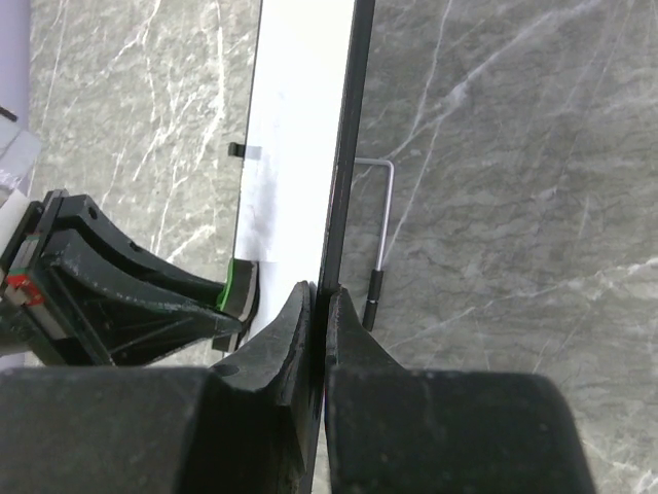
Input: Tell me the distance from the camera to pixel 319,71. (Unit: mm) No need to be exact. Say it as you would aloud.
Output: One hundred fifty-five millimetres
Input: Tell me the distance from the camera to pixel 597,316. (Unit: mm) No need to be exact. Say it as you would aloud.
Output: Two hundred seventy-one millimetres
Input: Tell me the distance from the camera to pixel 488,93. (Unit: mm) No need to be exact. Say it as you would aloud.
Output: Three hundred five millimetres
